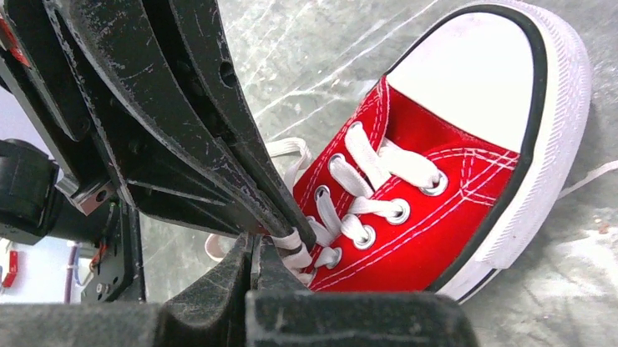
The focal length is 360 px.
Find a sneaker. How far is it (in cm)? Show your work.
Location: (427, 189)
Edges: (381, 79), (512, 261)
Span in pixels = √((512 − 381)² + (261 − 79)²) = 224 px
True span ≈ 8.8 cm
Distance from the camera = focal length × true span ÷ span in pixels = 360 × 8.8 ÷ 224 = 14.1 cm
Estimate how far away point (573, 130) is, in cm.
11.7
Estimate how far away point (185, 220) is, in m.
0.163
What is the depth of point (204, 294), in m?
0.084
